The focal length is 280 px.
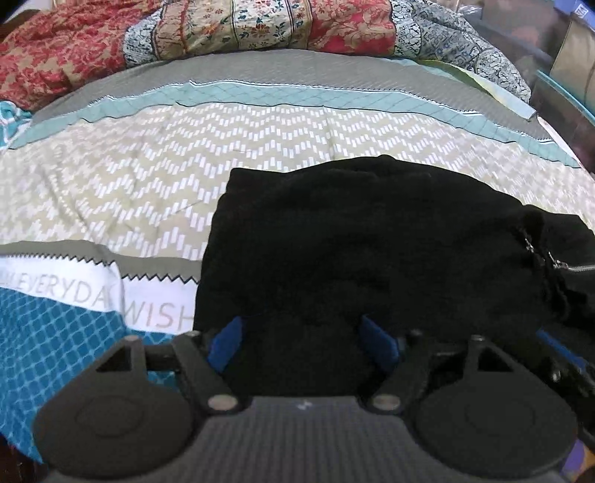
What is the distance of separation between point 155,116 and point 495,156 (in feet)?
1.62

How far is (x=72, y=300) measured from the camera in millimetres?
155

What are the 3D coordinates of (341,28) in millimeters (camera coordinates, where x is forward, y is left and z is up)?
(464, -84, 512)

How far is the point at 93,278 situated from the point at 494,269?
0.944 ft

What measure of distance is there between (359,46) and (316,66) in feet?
0.54

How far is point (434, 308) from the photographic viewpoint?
14.3 cm

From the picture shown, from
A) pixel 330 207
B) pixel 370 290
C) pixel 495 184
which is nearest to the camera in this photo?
pixel 370 290

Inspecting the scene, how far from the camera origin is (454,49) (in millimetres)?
514

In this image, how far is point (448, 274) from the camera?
153mm

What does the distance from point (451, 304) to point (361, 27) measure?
63.5 centimetres

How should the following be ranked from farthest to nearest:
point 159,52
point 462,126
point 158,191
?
1. point 159,52
2. point 462,126
3. point 158,191

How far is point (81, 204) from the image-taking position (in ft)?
0.66

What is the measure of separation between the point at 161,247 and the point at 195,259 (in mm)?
32

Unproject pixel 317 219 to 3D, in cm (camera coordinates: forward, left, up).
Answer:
(16.5, -0.8, 2.1)

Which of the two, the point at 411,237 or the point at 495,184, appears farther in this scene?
the point at 495,184

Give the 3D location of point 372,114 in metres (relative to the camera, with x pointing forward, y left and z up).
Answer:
(0.345, -0.095, 0.197)

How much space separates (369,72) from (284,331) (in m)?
0.53

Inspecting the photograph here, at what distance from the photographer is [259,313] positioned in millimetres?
142

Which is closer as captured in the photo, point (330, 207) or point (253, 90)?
point (330, 207)

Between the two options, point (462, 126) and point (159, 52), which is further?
point (159, 52)

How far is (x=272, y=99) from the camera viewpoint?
1.158 ft

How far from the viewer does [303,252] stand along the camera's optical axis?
6.11 inches

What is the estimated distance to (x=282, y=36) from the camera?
0.46 metres
